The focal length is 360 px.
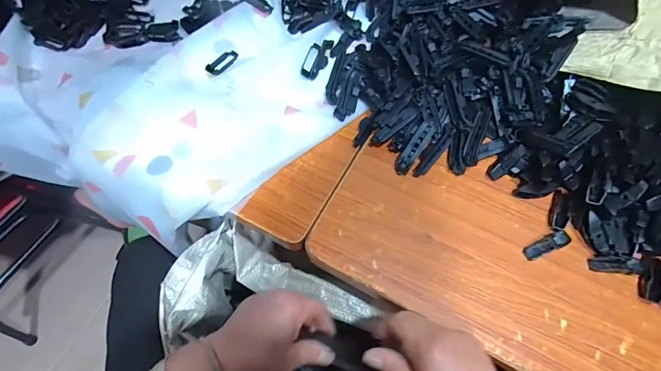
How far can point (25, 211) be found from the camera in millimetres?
749

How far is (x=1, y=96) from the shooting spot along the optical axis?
46.7 centimetres

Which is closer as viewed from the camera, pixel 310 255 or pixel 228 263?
pixel 310 255

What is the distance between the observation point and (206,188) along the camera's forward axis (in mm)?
429

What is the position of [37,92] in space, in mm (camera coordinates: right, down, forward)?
(-408, -130, 500)

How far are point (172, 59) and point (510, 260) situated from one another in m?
0.50

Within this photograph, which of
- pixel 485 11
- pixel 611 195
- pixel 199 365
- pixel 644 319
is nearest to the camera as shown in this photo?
pixel 199 365

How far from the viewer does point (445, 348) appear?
0.29 m

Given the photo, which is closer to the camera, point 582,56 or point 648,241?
point 648,241

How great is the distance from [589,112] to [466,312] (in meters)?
0.28

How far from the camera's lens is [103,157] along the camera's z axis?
17.91 inches

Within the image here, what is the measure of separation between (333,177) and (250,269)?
185 mm

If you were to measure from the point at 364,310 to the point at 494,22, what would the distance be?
1.399ft

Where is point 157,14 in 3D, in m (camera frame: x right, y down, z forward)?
(-0.278, -0.275, 0.578)

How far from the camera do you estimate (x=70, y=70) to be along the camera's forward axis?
522 mm

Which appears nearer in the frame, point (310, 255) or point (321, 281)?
point (310, 255)

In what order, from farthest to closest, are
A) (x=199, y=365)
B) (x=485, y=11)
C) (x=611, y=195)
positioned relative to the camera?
(x=485, y=11), (x=611, y=195), (x=199, y=365)

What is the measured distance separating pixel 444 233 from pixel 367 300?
0.13 m

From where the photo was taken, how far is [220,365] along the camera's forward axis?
0.986ft

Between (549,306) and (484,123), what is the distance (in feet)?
0.70

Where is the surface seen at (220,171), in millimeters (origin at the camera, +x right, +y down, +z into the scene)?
(-133, -17, 436)

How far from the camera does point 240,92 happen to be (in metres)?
0.48

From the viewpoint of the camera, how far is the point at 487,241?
1.339 ft
